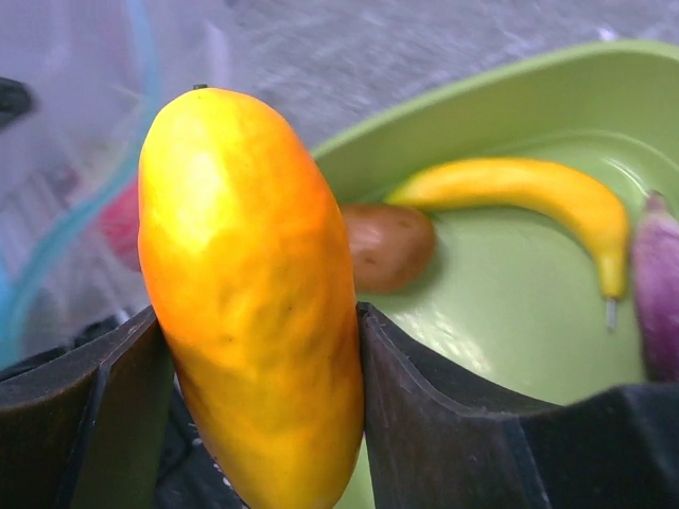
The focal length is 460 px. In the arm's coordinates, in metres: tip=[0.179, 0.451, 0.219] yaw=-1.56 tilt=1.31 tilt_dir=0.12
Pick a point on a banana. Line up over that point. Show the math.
Banana: at (525, 182)
Where the gripper would land: (267, 310)
Error right in the picture ≈ 0.104 m
Error up in the picture ≈ 0.119 m
Picture right, in the arm's axes = (cos(yaw), sin(yaw)) = (cos(-1.56), sin(-1.56)) = (0.011, -1.000)
Picture up, in the arm's axes = (-sin(yaw), cos(yaw)) = (1.000, 0.011)
Move = error right × picture right + error up × picture up = 0.104 × (0.011, -1.000) + 0.119 × (1.000, 0.011) = (0.120, -0.103) m
Goal = tip + move = (0.179, 0.451) + (0.120, -0.103) = (0.299, 0.348) m
Length of the move = √(0.120² + (-0.103)²) = 0.158 m
Lined up already (within 0.02 m)? 0.158 ≥ 0.02, so no
